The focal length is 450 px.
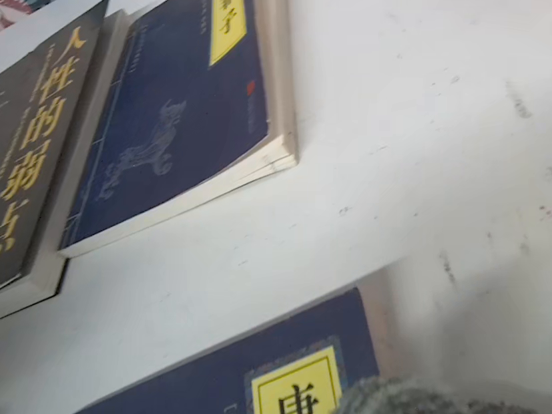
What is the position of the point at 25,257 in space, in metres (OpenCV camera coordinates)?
(-0.105, 0.018, 0.229)

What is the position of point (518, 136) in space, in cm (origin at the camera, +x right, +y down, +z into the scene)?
(8.1, -2.1, 13.5)

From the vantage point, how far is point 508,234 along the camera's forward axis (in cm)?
12.6

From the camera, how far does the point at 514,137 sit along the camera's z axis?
135mm

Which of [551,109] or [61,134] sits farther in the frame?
[61,134]

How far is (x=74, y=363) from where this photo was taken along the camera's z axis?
0.211 m

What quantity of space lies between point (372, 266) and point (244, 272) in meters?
0.053

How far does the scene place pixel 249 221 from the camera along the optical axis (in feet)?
0.630

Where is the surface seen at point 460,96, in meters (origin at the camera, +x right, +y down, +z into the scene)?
(0.071, -0.039, 0.157)

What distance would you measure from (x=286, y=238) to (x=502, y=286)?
0.082 m

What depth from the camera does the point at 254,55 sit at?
8.51 inches

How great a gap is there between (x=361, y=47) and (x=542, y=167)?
0.371 feet

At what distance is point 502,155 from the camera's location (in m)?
0.135

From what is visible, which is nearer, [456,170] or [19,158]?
[456,170]

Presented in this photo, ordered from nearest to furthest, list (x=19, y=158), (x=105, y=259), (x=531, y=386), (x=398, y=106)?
1. (x=531, y=386)
2. (x=398, y=106)
3. (x=105, y=259)
4. (x=19, y=158)

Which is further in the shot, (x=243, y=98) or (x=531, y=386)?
(x=243, y=98)

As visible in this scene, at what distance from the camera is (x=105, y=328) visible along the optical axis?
0.211m

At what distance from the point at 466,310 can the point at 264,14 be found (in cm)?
17.3

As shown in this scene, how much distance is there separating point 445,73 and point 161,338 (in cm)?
14.7

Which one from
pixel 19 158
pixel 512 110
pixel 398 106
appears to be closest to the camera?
pixel 512 110

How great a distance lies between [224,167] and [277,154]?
0.073 feet

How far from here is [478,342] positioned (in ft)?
0.405

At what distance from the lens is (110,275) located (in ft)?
0.741
